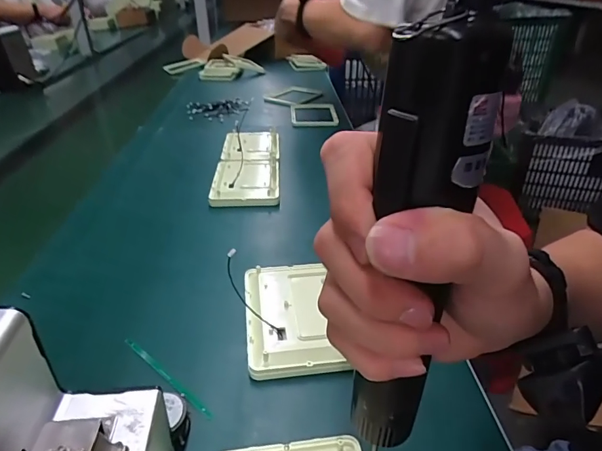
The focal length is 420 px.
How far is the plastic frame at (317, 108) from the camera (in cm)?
94.5
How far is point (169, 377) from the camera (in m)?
0.34
